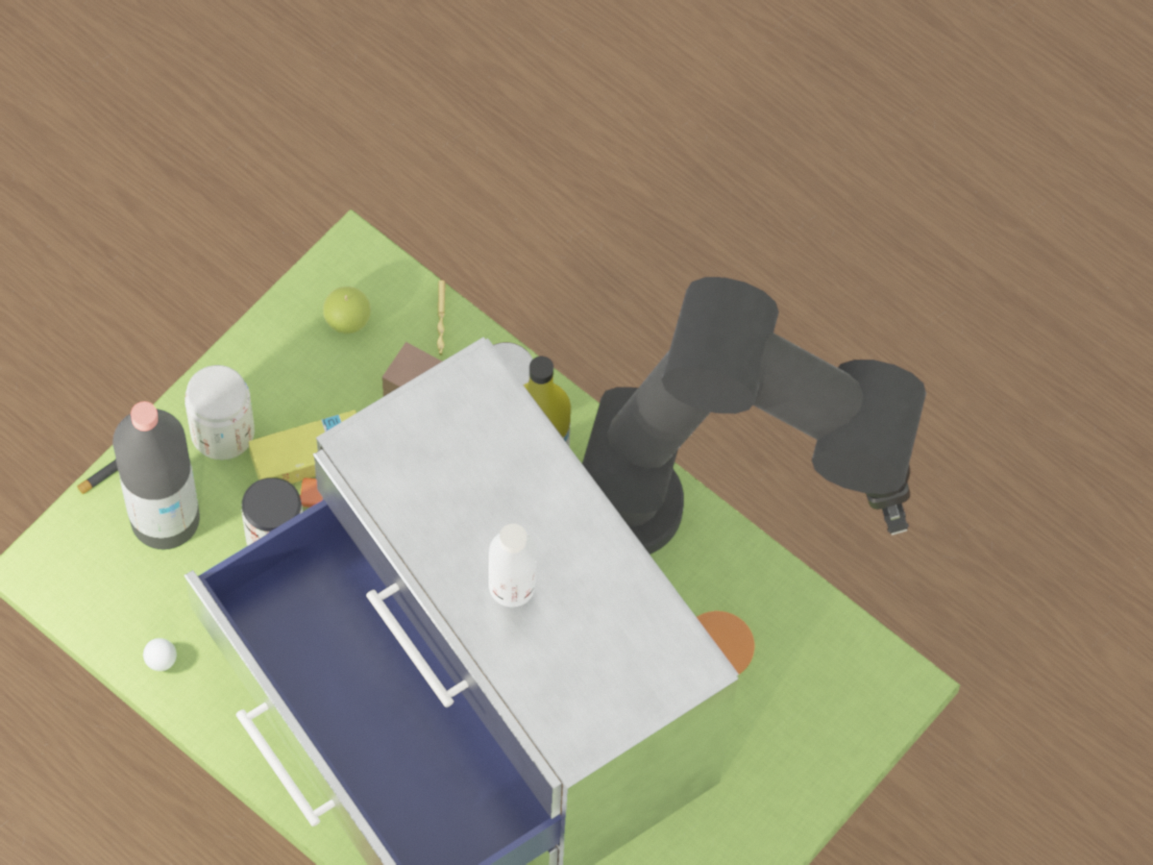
how far is it the ball at (159, 654) to the jar at (219, 412)
Round it. Answer in a sentence.
The vector from the ball at (159, 654) to the jar at (219, 412) has a length of 0.3 meters.

distance point (218, 641) and the bottle at (512, 566)
Round it. Answer in a sentence.
The real-world distance between point (218, 641) and the bottle at (512, 566) is approximately 0.5 meters.

Let me know the depth of the ball at (159, 654). Round it. Answer in a sentence.
The distance between the lens and the ball at (159, 654) is 4.5 meters.

